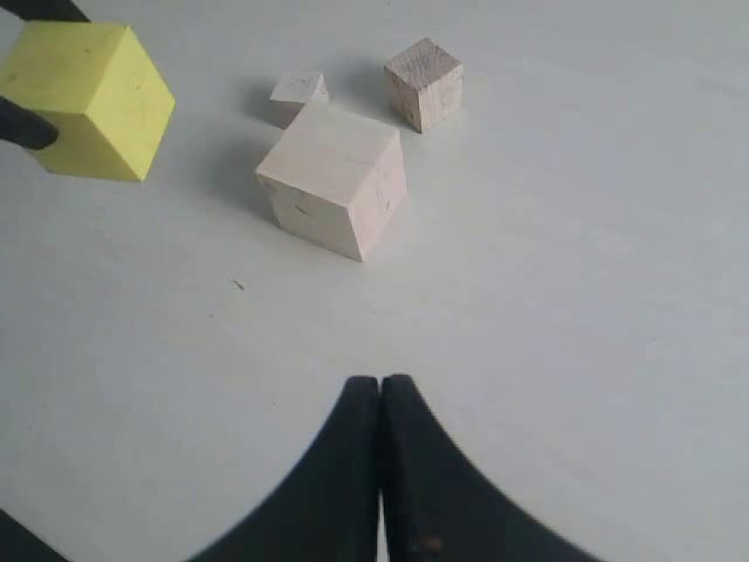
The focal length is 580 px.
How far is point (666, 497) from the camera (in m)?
0.346
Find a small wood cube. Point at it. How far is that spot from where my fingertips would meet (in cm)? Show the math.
Where the fingertips would meet: pixel (380, 421), depth ≈ 12.0 cm
Small wood cube: pixel (423, 76), depth ≈ 49.2 cm
Forward = object depth - fingertip depth = 49.2 - 12.0 = 37.2 cm
Right of the fingertips ≈ 4.1 cm
Down from the fingertips ≈ -18.9 cm
Total distance = √(forward² + right² + down²) = √(37.2² + 4.1² + (-18.9)²) = 41.9 cm
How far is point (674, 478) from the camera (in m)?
0.351
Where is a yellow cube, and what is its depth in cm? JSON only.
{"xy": [87, 76], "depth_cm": 24.4}
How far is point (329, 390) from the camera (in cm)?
41.2
